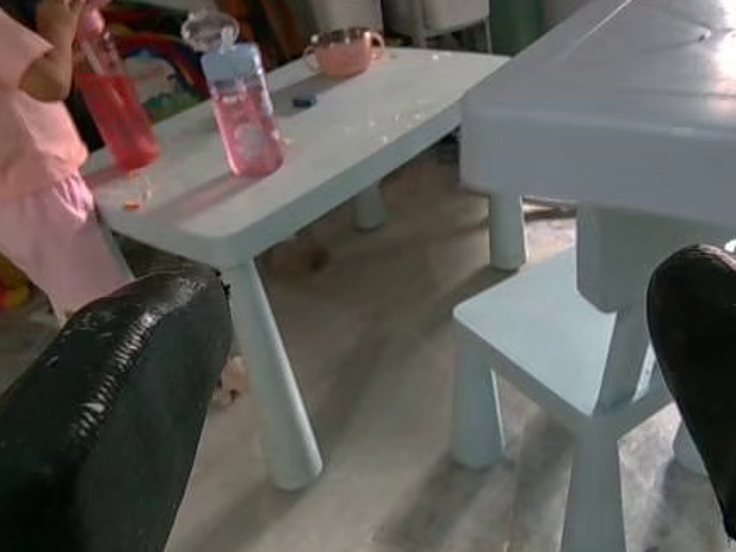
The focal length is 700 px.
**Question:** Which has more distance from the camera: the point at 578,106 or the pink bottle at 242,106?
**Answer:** The pink bottle at 242,106.

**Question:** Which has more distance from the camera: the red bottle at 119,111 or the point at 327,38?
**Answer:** The point at 327,38.

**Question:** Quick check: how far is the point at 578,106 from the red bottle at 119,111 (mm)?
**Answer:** 931 millimeters.

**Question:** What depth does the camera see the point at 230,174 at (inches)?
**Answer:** 40.7 inches.

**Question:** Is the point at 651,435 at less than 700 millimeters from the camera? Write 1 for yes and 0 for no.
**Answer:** 0

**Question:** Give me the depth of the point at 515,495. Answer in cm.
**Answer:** 101.9 centimeters.

